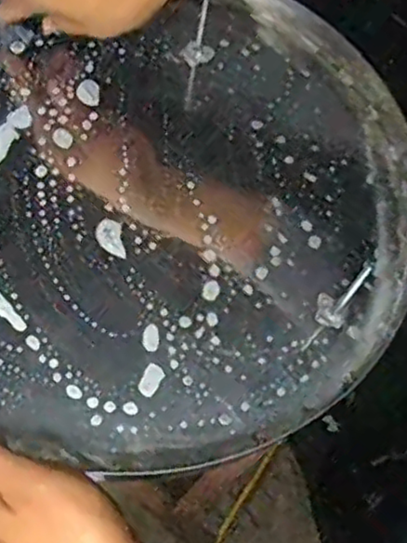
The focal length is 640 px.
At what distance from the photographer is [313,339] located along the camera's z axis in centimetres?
41.8

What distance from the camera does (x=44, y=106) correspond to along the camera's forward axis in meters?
0.47

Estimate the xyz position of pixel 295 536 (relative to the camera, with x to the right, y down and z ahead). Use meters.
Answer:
(0.129, 0.382, 0.951)

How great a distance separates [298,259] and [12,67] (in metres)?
0.26

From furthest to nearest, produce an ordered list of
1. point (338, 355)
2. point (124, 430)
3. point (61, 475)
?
point (338, 355)
point (124, 430)
point (61, 475)

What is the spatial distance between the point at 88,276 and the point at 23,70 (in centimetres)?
18.3

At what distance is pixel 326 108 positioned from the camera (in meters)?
0.50

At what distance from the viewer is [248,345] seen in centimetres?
41.0

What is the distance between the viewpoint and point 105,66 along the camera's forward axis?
1.622ft

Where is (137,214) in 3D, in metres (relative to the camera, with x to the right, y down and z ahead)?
(-0.046, -0.039, 0.440)

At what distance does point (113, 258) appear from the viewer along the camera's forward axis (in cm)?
42.2

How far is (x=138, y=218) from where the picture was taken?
43.9 centimetres

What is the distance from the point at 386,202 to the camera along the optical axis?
47.1cm

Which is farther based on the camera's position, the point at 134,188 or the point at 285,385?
the point at 134,188

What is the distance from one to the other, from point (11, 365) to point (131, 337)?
0.249 ft

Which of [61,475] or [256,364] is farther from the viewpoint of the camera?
[256,364]

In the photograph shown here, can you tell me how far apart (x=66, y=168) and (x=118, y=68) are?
0.334 feet

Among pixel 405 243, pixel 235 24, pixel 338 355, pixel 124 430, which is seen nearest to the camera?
pixel 124 430

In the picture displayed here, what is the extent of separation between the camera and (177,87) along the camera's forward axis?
1.632ft

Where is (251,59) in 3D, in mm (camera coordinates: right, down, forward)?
(35, -164, 515)

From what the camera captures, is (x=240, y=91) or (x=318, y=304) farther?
(x=240, y=91)

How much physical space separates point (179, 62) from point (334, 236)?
0.18 m

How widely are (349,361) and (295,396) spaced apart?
0.04 m
